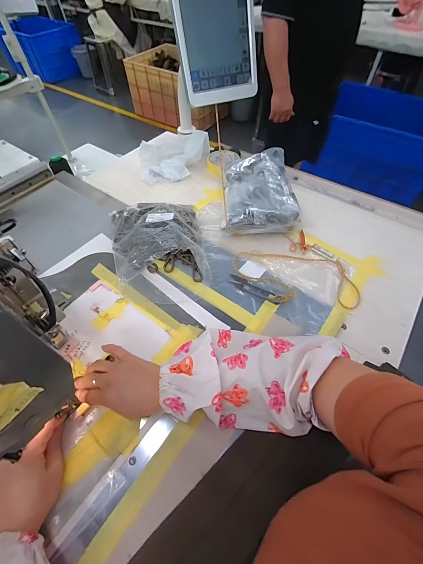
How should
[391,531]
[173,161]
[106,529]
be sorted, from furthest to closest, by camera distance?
[173,161]
[106,529]
[391,531]

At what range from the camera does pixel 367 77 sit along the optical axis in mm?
2062

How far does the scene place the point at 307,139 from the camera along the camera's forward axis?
1.50 meters

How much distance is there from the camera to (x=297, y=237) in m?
0.56

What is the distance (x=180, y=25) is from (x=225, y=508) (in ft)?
2.27

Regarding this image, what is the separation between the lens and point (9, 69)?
71.6cm

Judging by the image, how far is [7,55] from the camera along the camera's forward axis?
707 mm

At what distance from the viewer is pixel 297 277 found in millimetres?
501

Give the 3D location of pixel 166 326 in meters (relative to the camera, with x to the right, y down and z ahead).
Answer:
(-0.074, 0.073, 0.437)

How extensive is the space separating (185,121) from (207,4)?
281 mm

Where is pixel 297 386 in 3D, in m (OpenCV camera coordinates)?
(0.102, 0.124, 0.317)

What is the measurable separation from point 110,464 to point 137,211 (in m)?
0.44

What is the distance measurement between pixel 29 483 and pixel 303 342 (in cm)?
34.1

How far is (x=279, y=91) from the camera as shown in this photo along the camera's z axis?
3.647 feet

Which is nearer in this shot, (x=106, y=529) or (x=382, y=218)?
(x=106, y=529)

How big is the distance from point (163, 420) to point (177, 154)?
62.8 cm

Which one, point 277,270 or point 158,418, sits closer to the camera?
point 158,418

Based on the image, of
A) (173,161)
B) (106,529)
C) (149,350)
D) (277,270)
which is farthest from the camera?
(173,161)

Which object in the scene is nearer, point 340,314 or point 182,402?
point 182,402

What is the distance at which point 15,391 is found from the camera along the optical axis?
199 mm

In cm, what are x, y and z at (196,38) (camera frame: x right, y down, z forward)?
(-2.5, -41.4, 45.5)

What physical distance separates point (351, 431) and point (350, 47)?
1.56 meters

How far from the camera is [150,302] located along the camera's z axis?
461mm
